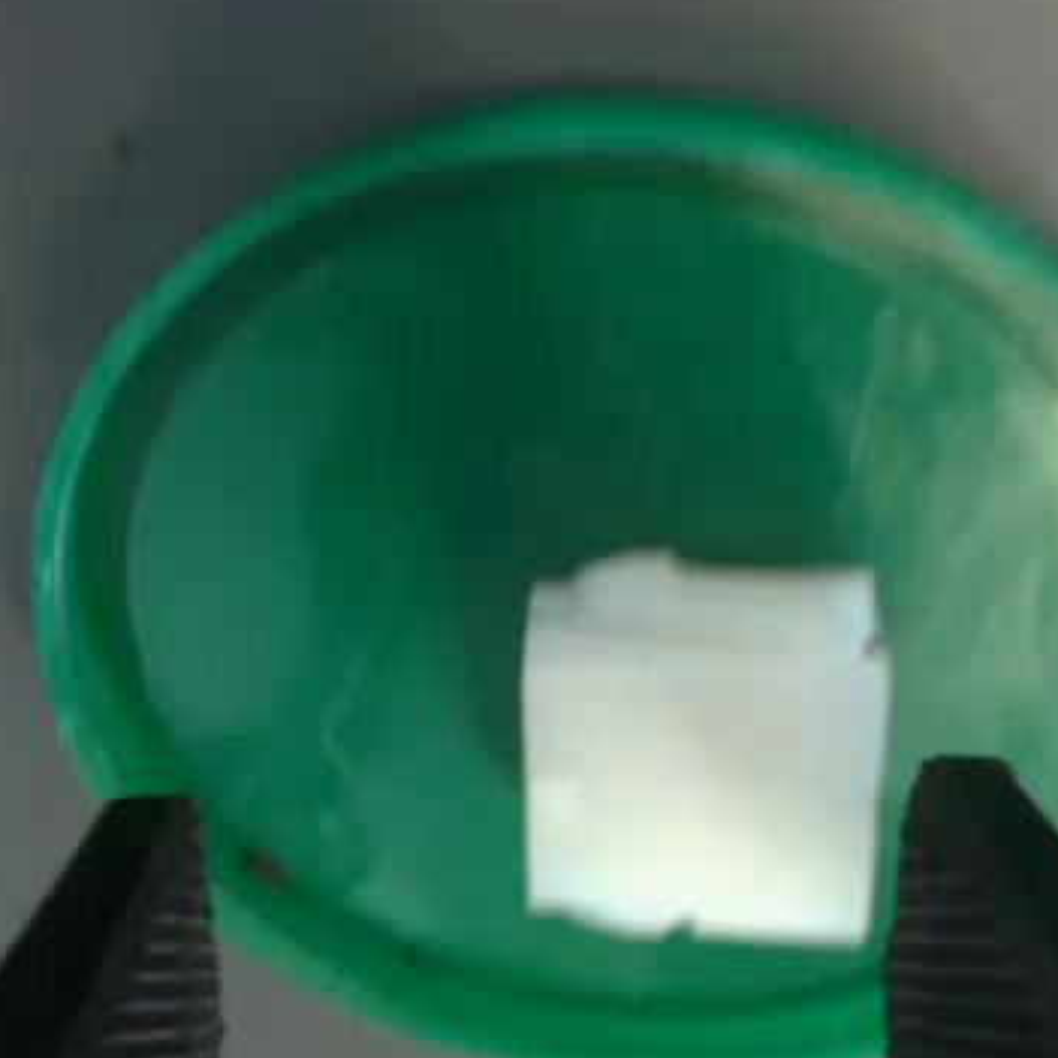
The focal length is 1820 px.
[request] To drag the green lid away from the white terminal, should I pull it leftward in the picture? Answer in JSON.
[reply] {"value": "yes"}
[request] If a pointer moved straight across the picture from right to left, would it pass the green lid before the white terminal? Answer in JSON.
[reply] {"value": "no"}
